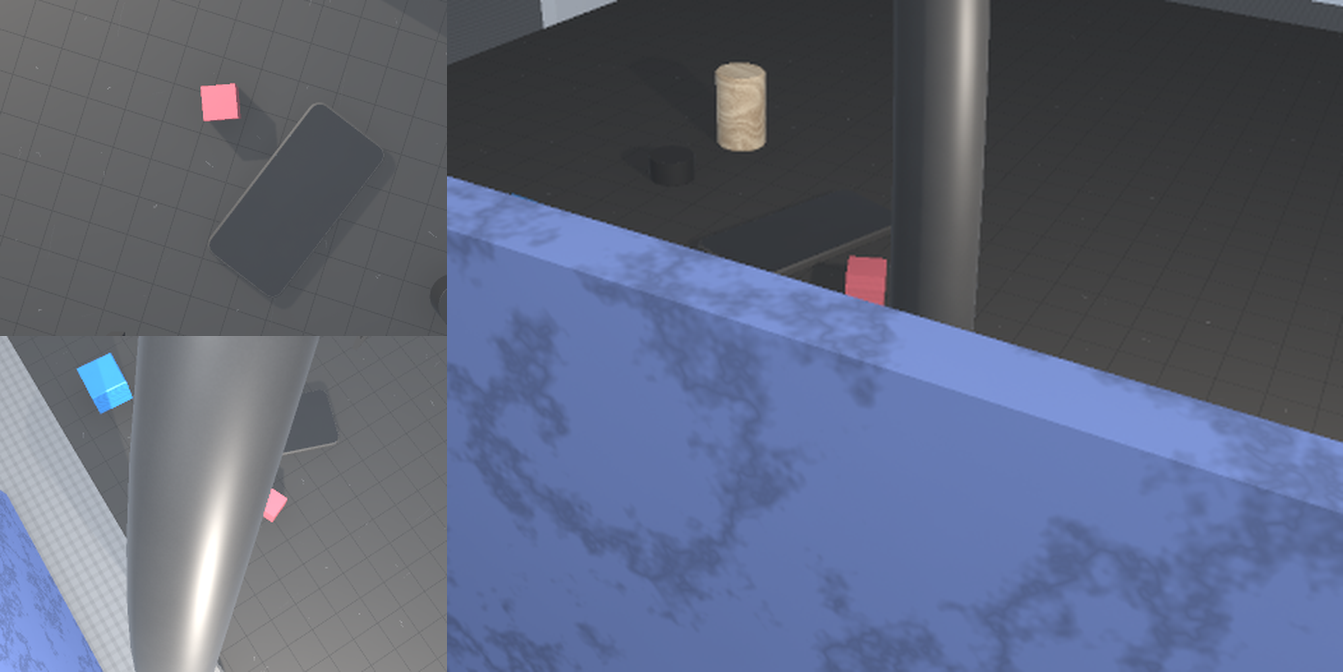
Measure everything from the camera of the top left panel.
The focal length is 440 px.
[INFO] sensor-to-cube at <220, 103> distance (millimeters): 346
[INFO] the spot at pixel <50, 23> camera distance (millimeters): 385
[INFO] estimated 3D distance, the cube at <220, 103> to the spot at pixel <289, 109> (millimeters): 62
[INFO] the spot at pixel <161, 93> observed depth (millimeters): 378
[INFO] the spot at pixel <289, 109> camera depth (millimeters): 366
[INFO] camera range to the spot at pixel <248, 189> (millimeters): 369
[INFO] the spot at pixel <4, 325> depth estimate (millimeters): 413
